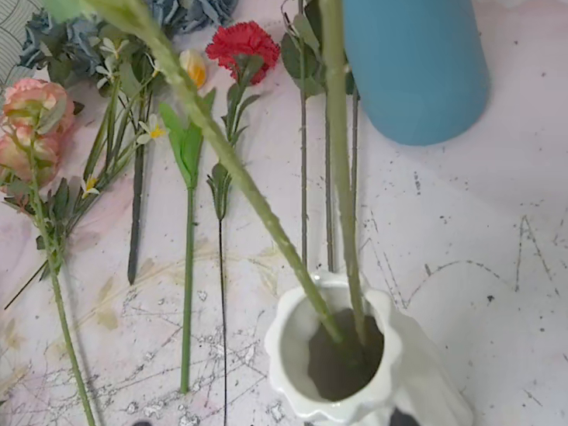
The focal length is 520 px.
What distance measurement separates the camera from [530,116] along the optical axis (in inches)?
15.57

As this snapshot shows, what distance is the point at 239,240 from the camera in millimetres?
456

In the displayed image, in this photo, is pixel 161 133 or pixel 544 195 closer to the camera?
pixel 544 195

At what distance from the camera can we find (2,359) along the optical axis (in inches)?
19.89

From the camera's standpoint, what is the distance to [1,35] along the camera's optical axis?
2.376ft

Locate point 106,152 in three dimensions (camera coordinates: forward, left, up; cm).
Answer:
(56.2, 19.6, 6.4)

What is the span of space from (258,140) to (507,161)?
0.218 metres

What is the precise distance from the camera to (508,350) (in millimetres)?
339

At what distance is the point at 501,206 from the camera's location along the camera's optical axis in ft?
1.238

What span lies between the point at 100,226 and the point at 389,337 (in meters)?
0.409

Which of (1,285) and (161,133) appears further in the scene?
(1,285)

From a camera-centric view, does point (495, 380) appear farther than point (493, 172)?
No

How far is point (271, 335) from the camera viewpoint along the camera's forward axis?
205 mm

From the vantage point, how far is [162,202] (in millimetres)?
510

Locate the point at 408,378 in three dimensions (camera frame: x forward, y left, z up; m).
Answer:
(0.197, -0.044, -0.054)

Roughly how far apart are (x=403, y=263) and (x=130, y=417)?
0.787ft

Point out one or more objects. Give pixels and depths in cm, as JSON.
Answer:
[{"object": "white vase", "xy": [428, 396], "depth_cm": 22.0}]

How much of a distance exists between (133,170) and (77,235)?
0.084m
